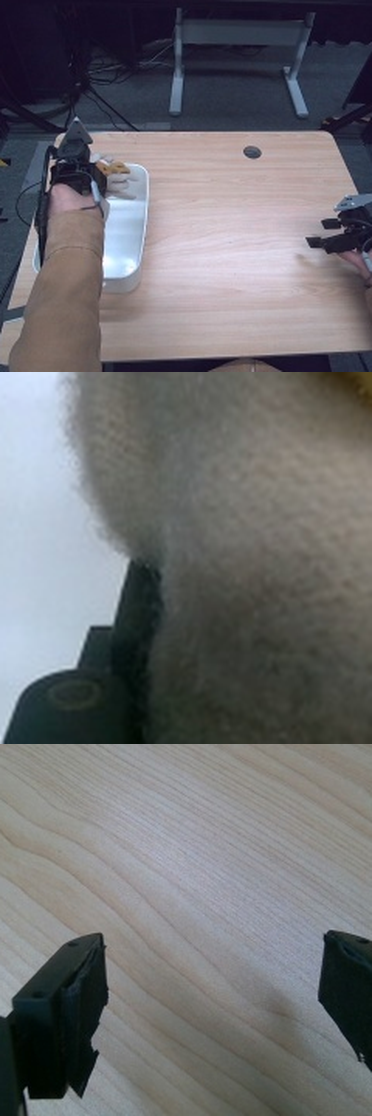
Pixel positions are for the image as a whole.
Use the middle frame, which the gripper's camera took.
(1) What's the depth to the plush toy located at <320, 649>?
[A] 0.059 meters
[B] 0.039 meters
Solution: [A]
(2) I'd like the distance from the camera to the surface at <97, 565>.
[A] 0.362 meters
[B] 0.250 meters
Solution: [B]
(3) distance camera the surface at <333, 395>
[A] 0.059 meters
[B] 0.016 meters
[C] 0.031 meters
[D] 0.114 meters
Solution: [A]
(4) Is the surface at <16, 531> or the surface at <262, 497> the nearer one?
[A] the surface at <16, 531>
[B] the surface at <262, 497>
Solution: [B]
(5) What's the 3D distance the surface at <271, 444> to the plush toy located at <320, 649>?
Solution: 0.019 meters
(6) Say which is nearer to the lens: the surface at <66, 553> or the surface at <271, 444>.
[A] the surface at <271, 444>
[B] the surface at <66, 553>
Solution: [A]
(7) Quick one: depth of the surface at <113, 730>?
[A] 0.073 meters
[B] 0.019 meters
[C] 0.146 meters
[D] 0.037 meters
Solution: [A]
